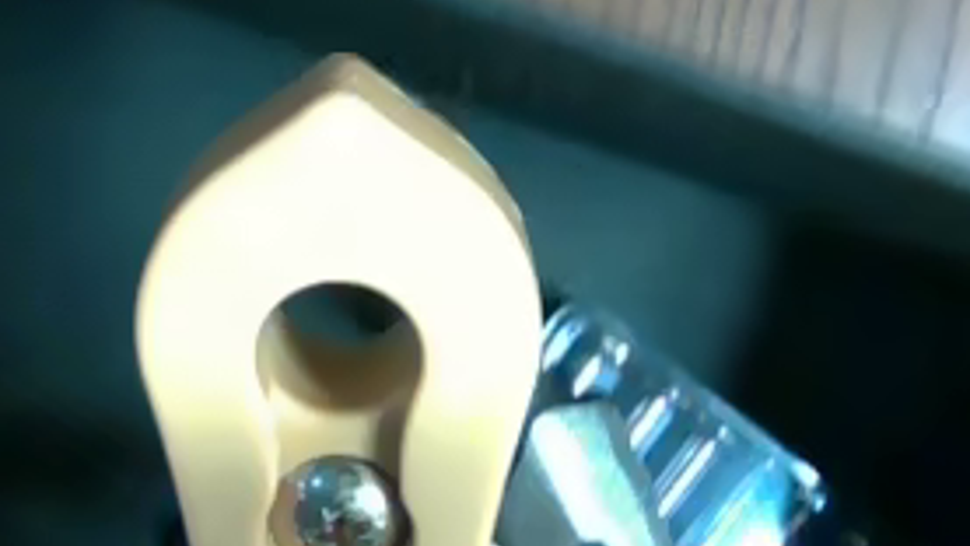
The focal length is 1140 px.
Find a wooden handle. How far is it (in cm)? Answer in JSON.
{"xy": [344, 197], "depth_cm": 7.3}
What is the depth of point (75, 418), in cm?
17.1
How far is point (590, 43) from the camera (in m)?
0.095
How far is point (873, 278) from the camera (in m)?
0.175
